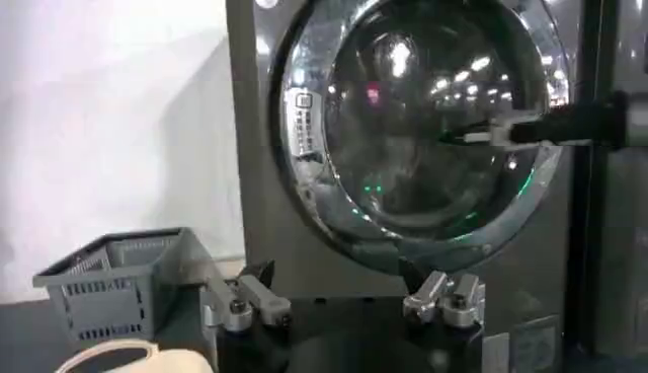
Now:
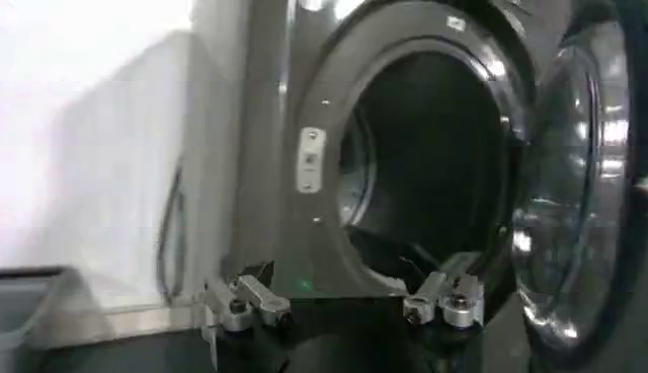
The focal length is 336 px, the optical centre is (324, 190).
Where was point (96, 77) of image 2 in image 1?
[180, 88]
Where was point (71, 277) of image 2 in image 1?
[188, 235]
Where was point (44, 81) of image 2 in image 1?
[149, 99]
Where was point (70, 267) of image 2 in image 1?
[186, 228]
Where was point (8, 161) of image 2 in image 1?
[139, 158]
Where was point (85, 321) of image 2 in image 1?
[202, 266]
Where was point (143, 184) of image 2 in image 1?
[224, 164]
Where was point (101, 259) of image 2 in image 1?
[206, 222]
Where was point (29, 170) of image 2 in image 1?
[152, 163]
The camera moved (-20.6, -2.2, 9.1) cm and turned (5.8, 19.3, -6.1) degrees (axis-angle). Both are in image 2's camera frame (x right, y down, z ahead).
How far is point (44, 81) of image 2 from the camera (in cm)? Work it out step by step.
Match in image 1: (149, 99)
Lens distortion: small
Corrected for the turn = (149, 99) rotated by (-5.8, -19.3, 6.1) degrees = (-11, 85)
Disparity in x = -11 - 44 = -55 px
Pixels from centre = -11 - 324 = -335 px
Depth = (focal length · move right - pixels from centre · move ahead) / disparity = (336 · (-20.6) - (-335) · 9.1) / (-55) = (-6921.6 - (-3048.5)) / (-55) = -3873.1 / (-55) = 70.4 cm
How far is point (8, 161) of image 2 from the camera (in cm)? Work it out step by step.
Match in image 1: (139, 158)
Lens distortion: small
Corrected for the turn = (139, 158) rotated by (-5.8, -19.3, 6.1) degrees = (-43, 155)
Disparity in x = -43 - 8 = -51 px
Pixels from centre = -43 - 324 = -367 px
Depth = (focal length · move right - pixels from centre · move ahead) / disparity = (336 · (-20.6) - (-367) · 9.1) / (-51) = (-6921.6 - (-3339.7)) / (-51) = -3581.9 / (-51) = 70.2 cm
